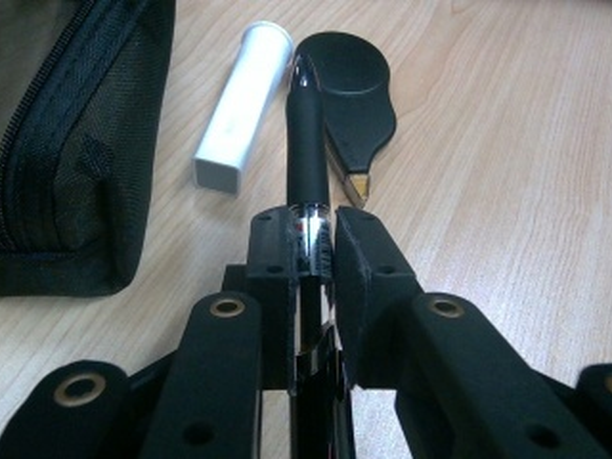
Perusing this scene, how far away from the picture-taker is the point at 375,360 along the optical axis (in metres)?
0.082

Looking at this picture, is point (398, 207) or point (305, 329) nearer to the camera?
point (305, 329)

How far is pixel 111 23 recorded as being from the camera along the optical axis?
0.111 m

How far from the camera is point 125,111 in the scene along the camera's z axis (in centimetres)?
10.9

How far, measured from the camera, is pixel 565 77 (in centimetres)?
26.0

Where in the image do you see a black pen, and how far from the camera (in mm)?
(306, 134), 128 mm

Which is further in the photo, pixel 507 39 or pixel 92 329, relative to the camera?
pixel 507 39

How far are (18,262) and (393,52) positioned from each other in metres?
0.220

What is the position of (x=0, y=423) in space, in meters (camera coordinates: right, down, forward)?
(-0.092, 0.058, 0.117)

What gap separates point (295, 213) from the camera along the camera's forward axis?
112 millimetres

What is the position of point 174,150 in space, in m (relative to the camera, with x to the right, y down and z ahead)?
(-0.059, -0.035, 0.182)

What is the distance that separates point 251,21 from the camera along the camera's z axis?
24.3 cm

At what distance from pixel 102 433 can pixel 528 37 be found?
1.055ft

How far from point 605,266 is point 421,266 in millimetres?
83

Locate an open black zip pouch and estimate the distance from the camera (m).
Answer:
(12,144), 0.095 m

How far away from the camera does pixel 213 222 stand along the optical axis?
0.543 feet

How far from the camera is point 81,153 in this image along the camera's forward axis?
99mm

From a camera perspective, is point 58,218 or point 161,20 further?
point 161,20

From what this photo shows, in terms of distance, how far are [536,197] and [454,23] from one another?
13.9 centimetres
